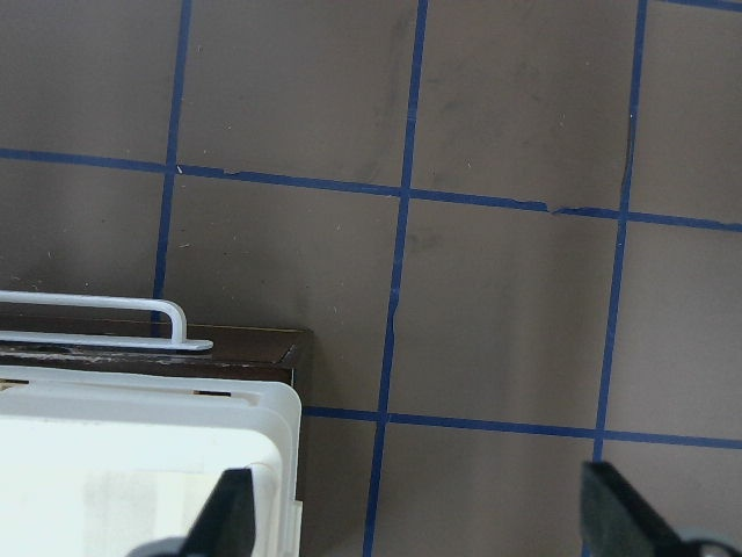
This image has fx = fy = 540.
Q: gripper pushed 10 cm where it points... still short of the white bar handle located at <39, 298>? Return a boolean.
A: true
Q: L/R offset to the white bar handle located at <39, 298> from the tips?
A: 28.0 cm left
